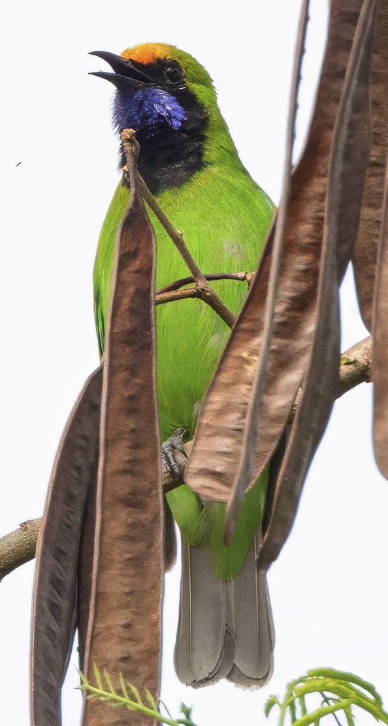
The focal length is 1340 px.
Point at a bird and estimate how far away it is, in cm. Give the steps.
Pixel: (195, 335)
Opposite edges: (161, 43), (234, 683)
Span in the image = sqrt((234 - 161)^2 + (683 - 43)^2) = 644 px
Physical span: about 16.5 cm
Depth = focal length * physical span / span in the image = 1340 * 16.5 / 644 = 34.3 cm
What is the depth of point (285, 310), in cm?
19.0
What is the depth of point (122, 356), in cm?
19.9
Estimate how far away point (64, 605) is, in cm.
20.7
